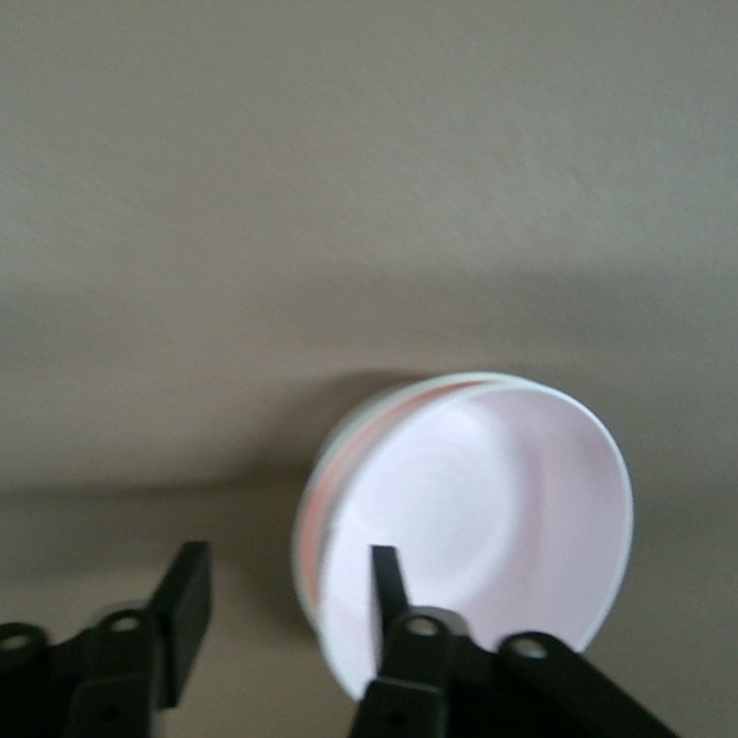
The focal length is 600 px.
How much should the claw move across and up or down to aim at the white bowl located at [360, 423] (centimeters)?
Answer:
Right 2.2 centimeters; up 4.2 centimeters.
